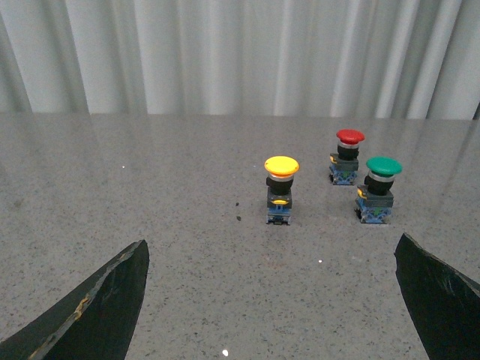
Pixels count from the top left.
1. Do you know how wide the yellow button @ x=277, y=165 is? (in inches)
Roughly 1.5 in.
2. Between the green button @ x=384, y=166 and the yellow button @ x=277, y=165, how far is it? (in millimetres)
Roughly 119 mm.
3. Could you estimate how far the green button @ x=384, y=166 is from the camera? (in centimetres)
The depth is 33.2 cm.
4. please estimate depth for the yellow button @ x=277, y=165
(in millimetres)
329 mm.
